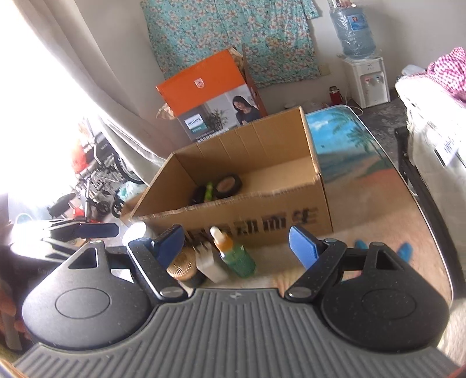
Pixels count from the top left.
Poking the wheelchair at 99,180 so it moves away from the image's vertical centre line: right or left side?
A: right B: left
Answer: A
Which half of the photo could be discarded by mistake without losing the wheelchair at 99,180, left or right?
A: left B: right
Answer: B
